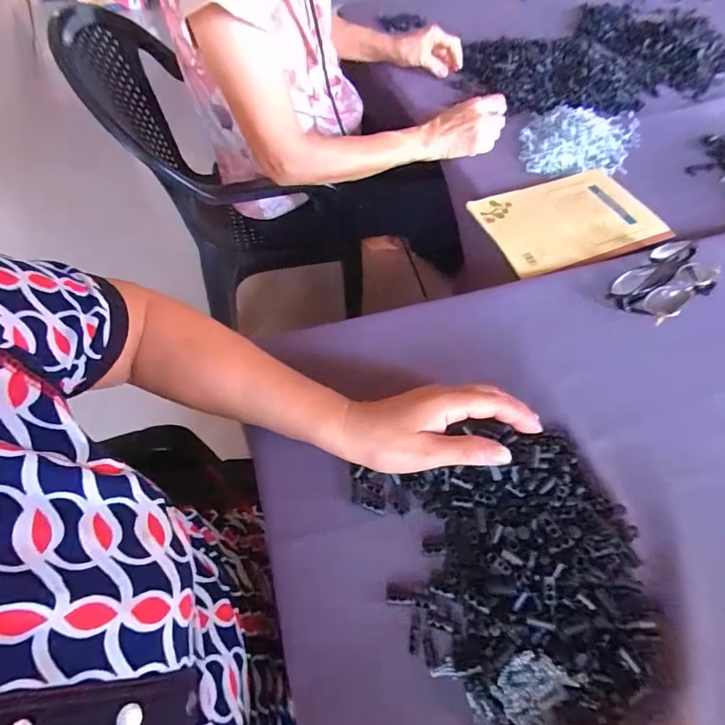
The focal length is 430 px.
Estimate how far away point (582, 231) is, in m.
0.556
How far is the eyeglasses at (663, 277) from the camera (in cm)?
48.0
